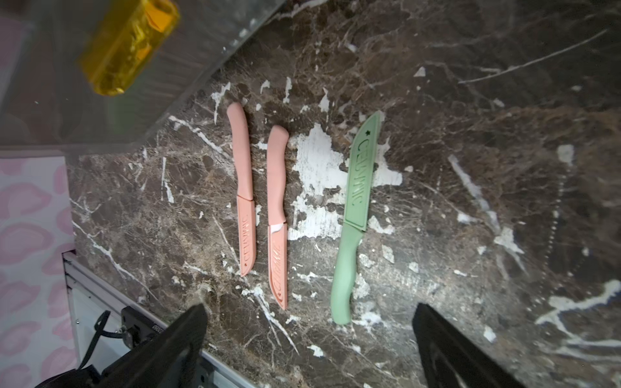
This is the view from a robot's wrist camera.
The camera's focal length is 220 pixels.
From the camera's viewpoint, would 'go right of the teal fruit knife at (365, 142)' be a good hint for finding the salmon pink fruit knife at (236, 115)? no
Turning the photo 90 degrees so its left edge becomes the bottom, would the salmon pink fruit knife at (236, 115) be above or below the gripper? below
